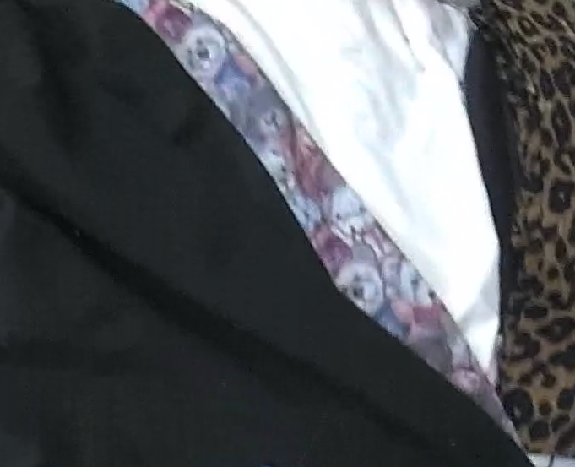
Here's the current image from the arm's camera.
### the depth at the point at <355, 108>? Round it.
Approx. 43 cm.

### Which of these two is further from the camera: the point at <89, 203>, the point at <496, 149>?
The point at <496, 149>.

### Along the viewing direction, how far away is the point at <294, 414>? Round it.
Approx. 34 cm.

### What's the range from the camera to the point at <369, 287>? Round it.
Approx. 38 cm.

